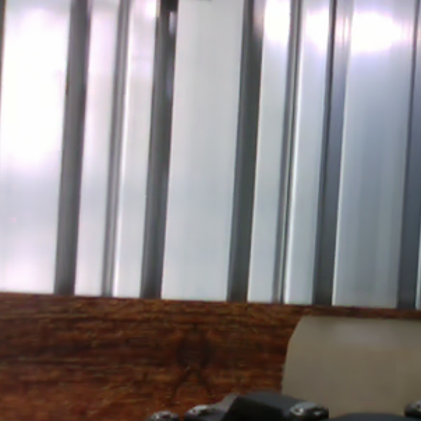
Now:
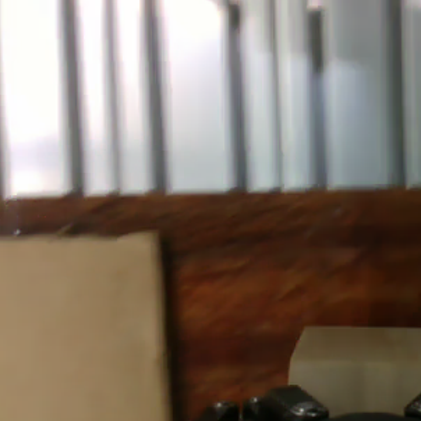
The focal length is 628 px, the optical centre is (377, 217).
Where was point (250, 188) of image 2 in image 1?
[76, 292]
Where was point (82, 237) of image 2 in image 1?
out of view
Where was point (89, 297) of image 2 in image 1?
out of view
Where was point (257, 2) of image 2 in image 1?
[101, 96]
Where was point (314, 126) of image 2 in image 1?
[150, 231]
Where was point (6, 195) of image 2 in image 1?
out of view
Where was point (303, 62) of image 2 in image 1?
[145, 162]
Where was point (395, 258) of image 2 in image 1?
[223, 382]
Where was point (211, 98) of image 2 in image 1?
[42, 193]
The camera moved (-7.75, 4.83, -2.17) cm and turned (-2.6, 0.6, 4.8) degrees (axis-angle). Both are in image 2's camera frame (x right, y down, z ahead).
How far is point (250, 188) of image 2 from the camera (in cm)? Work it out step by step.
Match in image 1: (76, 292)
Lens distortion: small
Without the rotation = (76, 292) rotated by (2.6, -0.6, -4.8) degrees = (76, 289)
Shift in x = 76 - 250 = -174 px
Pixels from centre = 76 - 377 = -301 px
Depth = (focal length × move right - pixels from centre × move ahead) / shift = (628 × (-7.75) - (-301) × (-2.17)) / (-174) = (-4867 - 653.17) / (-174) = -5520.17 / (-174) = 31.7 cm
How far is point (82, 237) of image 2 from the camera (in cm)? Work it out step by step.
Match in image 1: out of view, so can't triangulate
Estimated depth ≈ 30.7 cm
